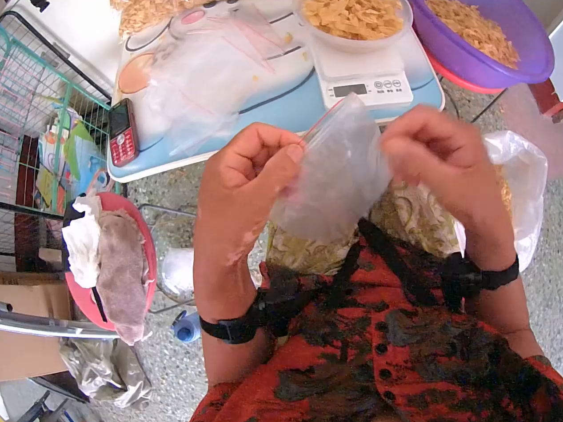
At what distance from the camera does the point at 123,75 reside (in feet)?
1.482

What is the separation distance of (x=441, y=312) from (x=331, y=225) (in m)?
0.195

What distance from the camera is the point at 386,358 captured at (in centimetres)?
20.8

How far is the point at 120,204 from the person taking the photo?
519 millimetres

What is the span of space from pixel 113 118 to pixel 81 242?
26.9 centimetres

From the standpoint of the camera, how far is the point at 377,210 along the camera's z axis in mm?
462

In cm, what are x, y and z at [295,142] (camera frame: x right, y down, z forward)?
(1.1, -5.6, 22.0)

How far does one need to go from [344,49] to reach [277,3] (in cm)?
21.4

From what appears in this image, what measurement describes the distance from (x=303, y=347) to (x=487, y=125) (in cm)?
114.4

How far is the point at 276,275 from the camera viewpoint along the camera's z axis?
0.381m

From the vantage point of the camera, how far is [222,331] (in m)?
0.256

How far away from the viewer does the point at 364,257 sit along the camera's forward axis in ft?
1.278

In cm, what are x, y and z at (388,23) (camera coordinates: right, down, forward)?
(15.3, -27.0, 30.4)

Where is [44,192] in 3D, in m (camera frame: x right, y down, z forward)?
(-1.317, -0.080, 1.087)

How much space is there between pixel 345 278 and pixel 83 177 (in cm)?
116.8

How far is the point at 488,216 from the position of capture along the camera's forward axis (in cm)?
18.0

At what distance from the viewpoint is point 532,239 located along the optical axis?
1.345 feet
